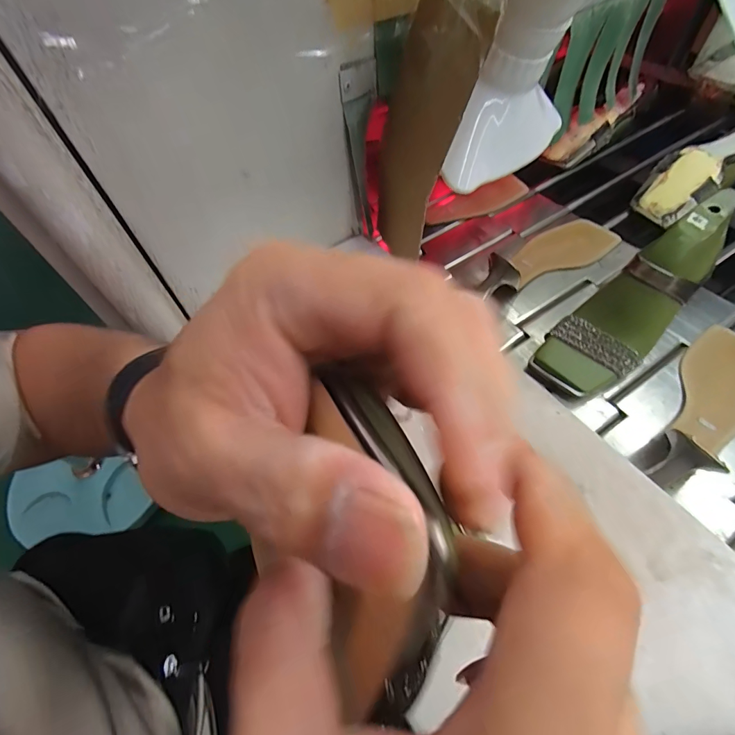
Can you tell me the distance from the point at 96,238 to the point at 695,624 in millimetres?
526

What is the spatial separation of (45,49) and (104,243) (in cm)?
13.0

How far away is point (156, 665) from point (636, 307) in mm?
539

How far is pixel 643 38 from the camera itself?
568 mm

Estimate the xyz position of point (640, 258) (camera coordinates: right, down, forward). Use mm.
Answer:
(266, -107, 387)

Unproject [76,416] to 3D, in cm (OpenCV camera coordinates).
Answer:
(-19.7, 3.3, 26.1)

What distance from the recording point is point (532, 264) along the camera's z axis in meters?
0.523

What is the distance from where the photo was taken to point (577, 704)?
0.071 metres

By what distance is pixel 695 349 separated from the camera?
1.461 feet

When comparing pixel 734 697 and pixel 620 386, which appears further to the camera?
pixel 620 386

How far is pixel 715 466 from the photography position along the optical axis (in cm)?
32.9

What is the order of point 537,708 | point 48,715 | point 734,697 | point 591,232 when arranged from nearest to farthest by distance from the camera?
point 537,708 → point 48,715 → point 734,697 → point 591,232

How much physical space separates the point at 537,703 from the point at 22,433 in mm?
317

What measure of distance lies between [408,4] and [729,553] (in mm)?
521

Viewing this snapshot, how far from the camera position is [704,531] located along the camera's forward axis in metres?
0.304

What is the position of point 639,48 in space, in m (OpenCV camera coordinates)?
(0.402, -0.473, 0.580)

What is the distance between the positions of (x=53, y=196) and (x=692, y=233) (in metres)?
0.532

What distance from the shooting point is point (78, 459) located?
1.062 m

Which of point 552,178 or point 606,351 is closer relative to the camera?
point 606,351

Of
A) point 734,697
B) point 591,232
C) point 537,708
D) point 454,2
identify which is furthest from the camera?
point 591,232

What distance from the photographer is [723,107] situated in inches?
26.57

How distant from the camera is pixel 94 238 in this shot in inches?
12.36
